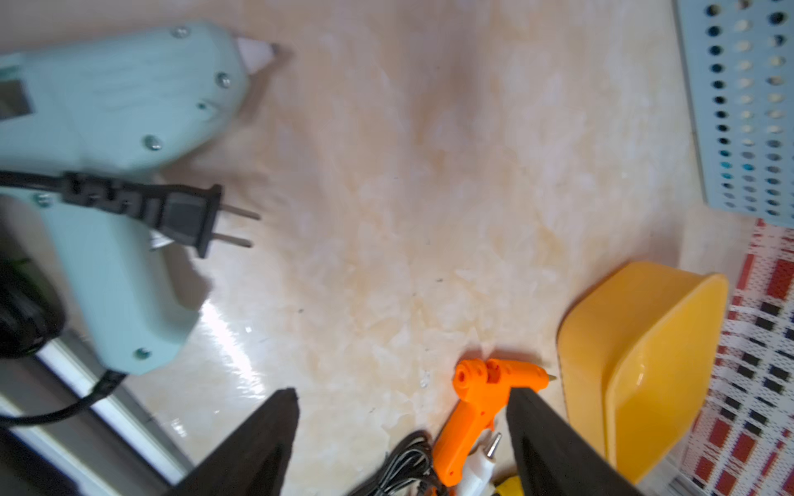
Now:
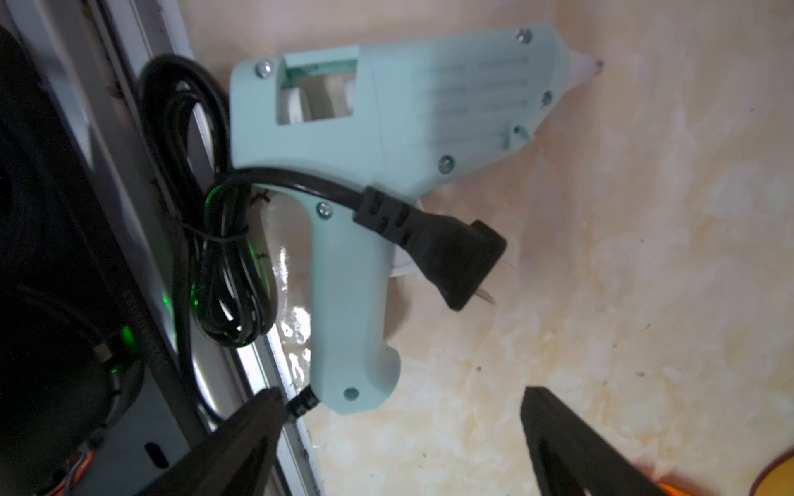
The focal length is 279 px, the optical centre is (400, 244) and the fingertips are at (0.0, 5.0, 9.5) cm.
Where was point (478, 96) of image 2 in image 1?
[154, 84]
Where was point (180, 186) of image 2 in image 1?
out of view
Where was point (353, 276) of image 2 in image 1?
[102, 252]
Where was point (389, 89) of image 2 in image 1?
[68, 88]
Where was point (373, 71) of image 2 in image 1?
[41, 74]
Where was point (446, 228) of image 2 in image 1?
[159, 193]
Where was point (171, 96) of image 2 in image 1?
out of view
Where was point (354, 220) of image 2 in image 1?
[65, 201]
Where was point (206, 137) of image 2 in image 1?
out of view
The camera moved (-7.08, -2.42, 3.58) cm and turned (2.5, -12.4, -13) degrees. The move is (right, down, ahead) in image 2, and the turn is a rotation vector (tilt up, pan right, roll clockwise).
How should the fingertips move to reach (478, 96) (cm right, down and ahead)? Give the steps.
Match in image 1: (154, 84)
Lens distortion: small
With the camera's turn undone = (154, 84) rotated by (-2.5, 12.4, 13) degrees = (282, 82)
Parallax in x = 282 - 478 = -196 px
Pixels from centre = 282 - 400 = -118 px
Depth = (focal length · move right - pixels from centre · move ahead) / parallax = (279 · (-7.08) - (-118) · 3.58) / (-196) = (-1975.32 - (-422.44)) / (-196) = -1552.88 / (-196) = 7.9 cm
Right of the camera ≈ 2.2 cm
Down from the camera ≈ -4.0 cm
Offset = (right, down, depth) - fingertips = (2.2, -4.0, 7.9) - (0.0, 5.0, 9.5) = (2.2, -9.0, -1.6) cm
Is that point where the fingertips would close? no
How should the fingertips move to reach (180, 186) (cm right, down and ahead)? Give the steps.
Match in image 1: out of view, so can't triangulate
Depth ≈ 9.0 cm
Right of the camera = (x - centre x) · depth / focal length = (180 - 400) · 9.0 / 279 = -7.1 cm
Down from the camera = (y - centre y) · depth / focal length = (186 - 244) · 9.0 / 279 = -1.9 cm
Offset = (right, down, depth) - fingertips = (-7.1, -1.9, 9.0) - (0.0, 5.0, 9.5) = (-7.1, -6.9, -0.5) cm
Is that point where the fingertips would close? no
